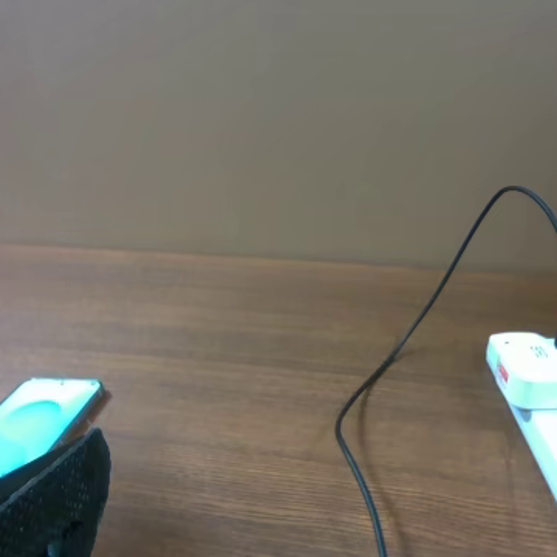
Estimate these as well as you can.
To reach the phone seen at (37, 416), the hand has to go left.
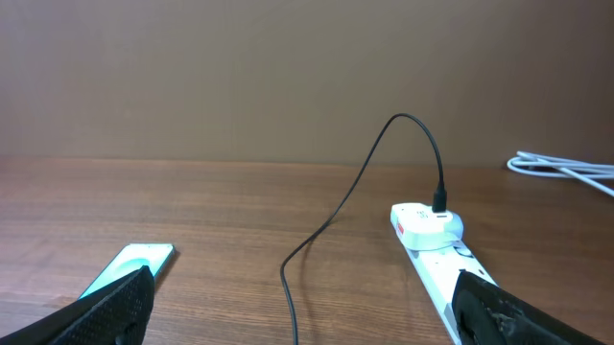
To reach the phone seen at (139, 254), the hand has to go left.
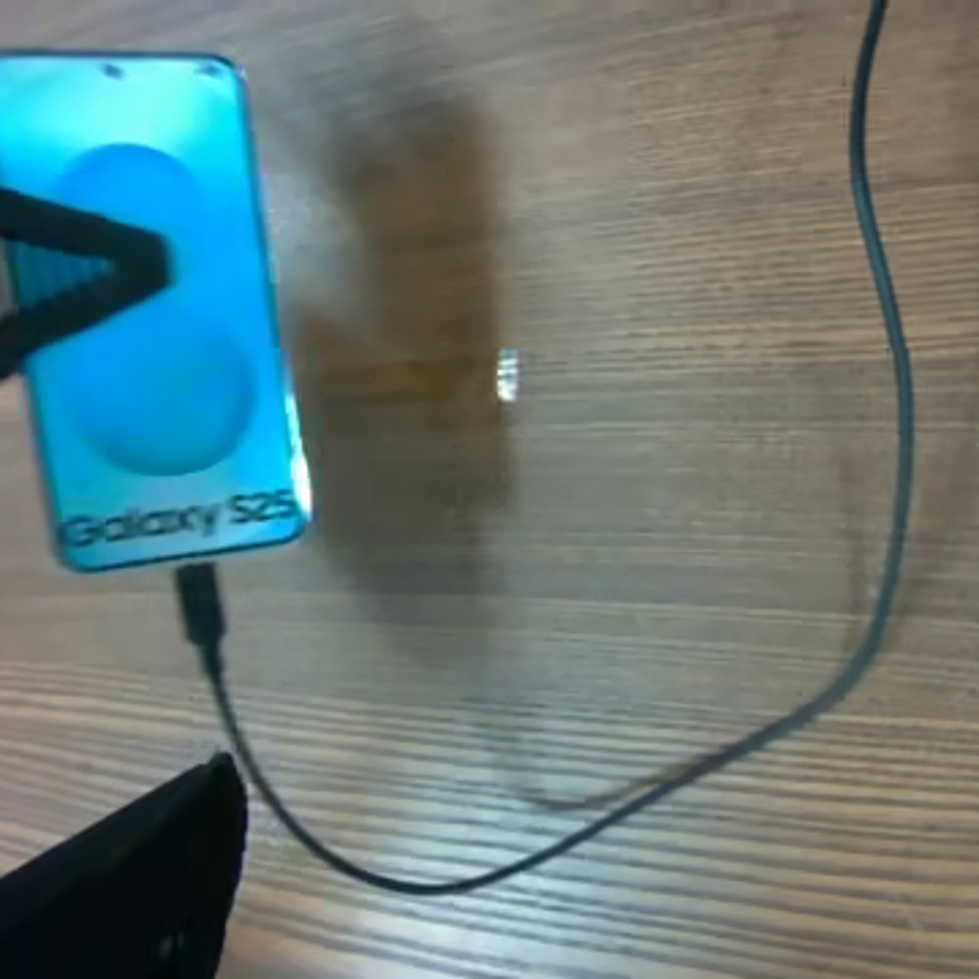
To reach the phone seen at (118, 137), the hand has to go left.
